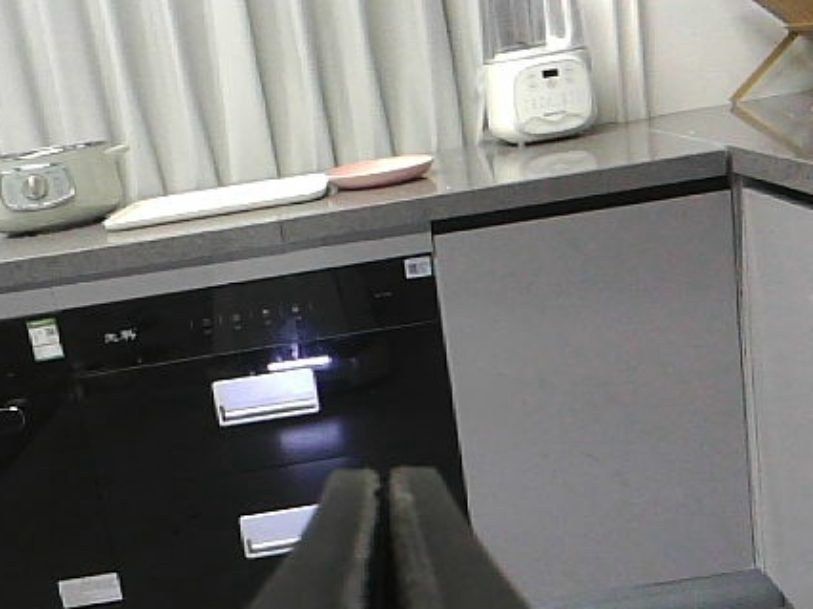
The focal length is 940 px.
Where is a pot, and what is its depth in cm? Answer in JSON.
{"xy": [56, 188], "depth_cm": 163.1}
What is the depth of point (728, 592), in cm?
164.1
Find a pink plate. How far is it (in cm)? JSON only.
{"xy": [382, 170], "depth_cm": 168.0}
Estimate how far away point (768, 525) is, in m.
1.55
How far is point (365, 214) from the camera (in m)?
1.43
